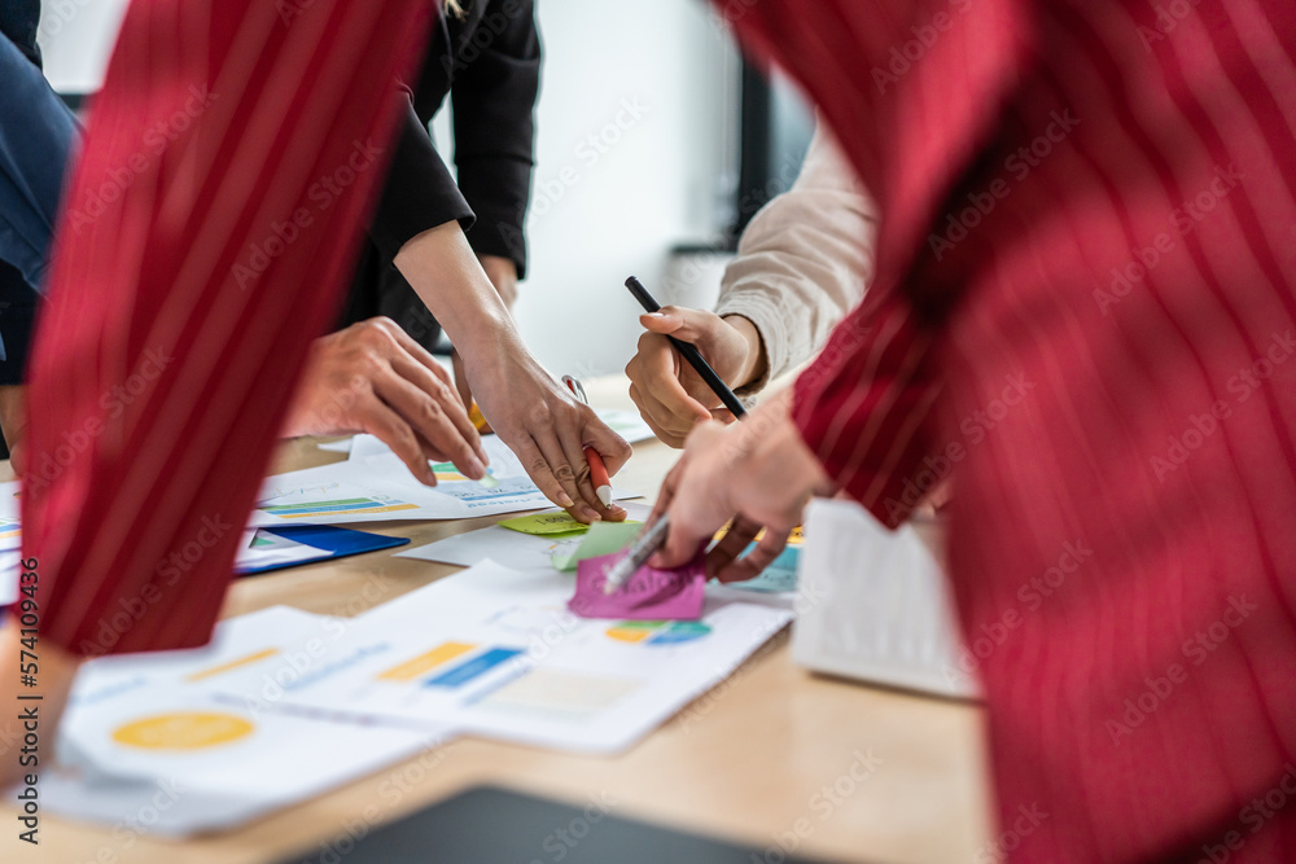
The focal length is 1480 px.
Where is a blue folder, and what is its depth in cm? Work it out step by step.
Position in the image: (327, 544)
Opposite edges: (239, 571), (407, 538)
Size in pixels = sqrt((407 - 239)^2 + (571 - 538)^2) = 171 px
True size: about 11.4 cm
Depth = focal length * true size / size in pixels = 1480 * 11.4 / 171 = 98.7 cm
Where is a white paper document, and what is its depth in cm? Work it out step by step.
Position in the image: (525, 662)
Opposite edges: (230, 678), (789, 619)
Size in pixels = sqrt((789 - 230)^2 + (678 - 619)^2) = 562 px
True size: about 28.5 cm
Depth = focal length * true size / size in pixels = 1480 * 28.5 / 562 = 75.1 cm
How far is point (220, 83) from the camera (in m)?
0.658
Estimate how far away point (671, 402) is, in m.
1.310
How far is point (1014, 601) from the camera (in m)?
0.611
